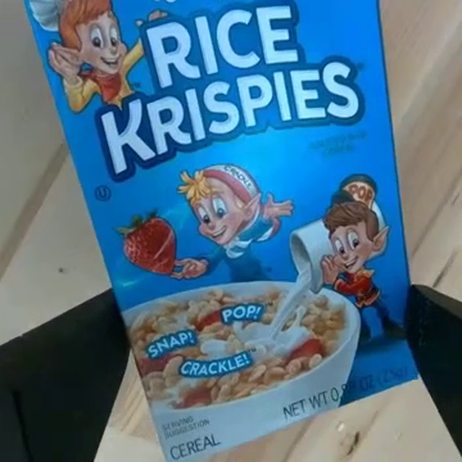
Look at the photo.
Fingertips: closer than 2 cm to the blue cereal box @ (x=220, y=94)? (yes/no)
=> no
